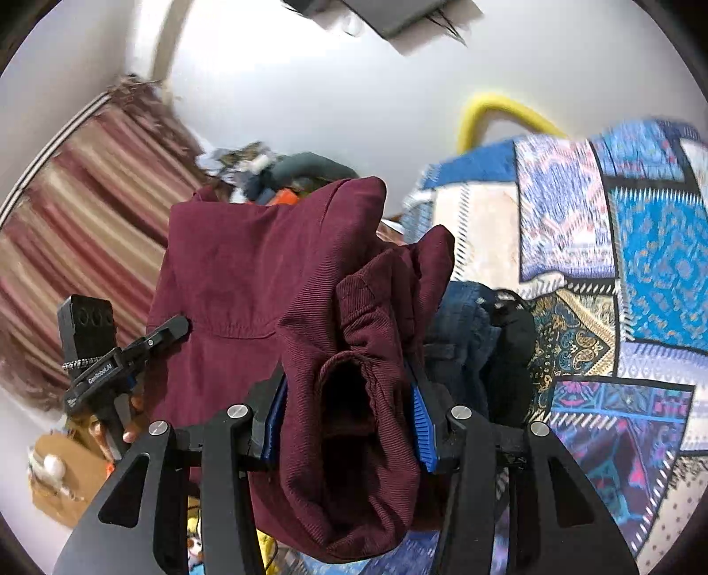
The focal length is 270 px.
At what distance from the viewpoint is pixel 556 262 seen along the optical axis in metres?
0.295

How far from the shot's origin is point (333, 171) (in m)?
1.417

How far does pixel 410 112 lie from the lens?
3.352ft

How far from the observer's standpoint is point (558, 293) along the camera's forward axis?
0.856 feet

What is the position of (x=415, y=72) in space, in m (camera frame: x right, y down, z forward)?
(0.292, -0.922, 0.836)

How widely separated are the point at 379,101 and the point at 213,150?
1.310m

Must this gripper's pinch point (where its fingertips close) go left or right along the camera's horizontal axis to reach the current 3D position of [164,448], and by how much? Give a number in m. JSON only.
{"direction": "left", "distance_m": 0.048}

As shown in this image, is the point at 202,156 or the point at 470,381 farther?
the point at 202,156

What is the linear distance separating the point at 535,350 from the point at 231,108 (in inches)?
74.73

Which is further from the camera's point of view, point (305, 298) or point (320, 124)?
point (320, 124)

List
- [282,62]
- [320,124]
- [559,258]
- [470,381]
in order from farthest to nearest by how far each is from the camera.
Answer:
[320,124] > [282,62] > [559,258] > [470,381]

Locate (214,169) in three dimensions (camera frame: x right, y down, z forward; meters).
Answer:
(-0.933, -0.880, 1.644)

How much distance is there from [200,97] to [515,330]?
2089 mm

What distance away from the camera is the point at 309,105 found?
1181 mm

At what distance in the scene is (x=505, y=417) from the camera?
0.712 ft

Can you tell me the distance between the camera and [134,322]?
1295 millimetres

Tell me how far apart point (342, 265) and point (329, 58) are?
133.0cm

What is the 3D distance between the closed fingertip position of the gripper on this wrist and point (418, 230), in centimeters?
39.2

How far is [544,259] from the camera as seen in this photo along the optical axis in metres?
0.314

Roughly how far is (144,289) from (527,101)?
218.8 centimetres

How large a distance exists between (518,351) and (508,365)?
2.3cm

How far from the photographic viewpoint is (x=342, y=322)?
98 millimetres

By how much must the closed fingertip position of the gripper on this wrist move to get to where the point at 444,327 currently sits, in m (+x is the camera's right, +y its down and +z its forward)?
(0.077, -0.009, 0.078)

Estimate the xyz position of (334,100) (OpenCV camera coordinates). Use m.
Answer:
(-0.055, -0.956, 1.109)

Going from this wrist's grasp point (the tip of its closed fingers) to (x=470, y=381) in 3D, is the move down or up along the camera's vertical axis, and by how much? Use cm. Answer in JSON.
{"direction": "down", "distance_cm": 3.3}

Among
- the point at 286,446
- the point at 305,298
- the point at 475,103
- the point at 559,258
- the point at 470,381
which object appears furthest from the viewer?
the point at 475,103

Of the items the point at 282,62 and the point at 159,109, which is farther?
the point at 159,109
